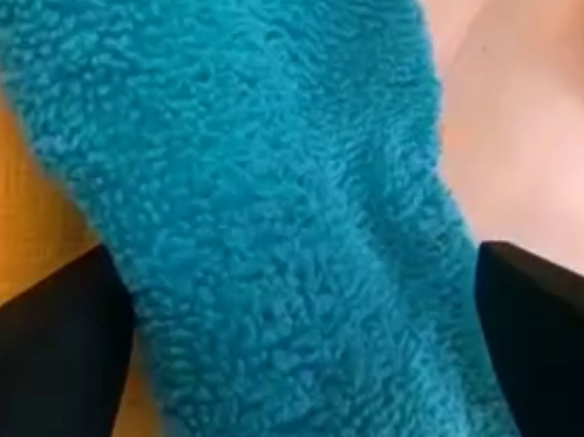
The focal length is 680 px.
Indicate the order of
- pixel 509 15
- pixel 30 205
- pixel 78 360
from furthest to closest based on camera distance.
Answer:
1. pixel 509 15
2. pixel 30 205
3. pixel 78 360

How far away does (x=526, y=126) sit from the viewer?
229 mm

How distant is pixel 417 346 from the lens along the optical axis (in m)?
0.116

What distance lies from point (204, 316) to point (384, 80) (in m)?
0.058

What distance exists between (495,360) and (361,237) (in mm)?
29

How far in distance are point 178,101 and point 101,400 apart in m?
0.043

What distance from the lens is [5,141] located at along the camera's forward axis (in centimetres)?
10.2

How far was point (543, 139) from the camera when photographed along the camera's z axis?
0.775 ft

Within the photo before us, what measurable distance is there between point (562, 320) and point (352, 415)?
3.5cm

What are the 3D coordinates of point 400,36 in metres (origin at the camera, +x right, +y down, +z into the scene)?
(0.020, -0.034, 0.129)

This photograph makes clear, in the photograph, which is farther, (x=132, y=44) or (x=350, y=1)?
(x=350, y=1)

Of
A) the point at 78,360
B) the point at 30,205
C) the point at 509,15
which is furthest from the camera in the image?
the point at 509,15

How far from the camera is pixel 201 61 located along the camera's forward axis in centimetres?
9.9

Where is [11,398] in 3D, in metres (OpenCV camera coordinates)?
(-0.026, 0.017, 0.063)

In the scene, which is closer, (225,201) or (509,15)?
(225,201)

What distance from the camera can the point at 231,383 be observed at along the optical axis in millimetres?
96

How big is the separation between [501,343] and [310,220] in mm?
32

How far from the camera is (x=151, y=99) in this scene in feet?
0.308

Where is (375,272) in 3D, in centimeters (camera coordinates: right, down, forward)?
(1.3, 0.9, 11.4)

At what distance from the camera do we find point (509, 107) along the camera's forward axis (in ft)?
0.730

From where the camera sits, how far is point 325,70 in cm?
11.8

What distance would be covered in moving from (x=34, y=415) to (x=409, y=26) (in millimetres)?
96

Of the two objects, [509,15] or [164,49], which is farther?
[509,15]
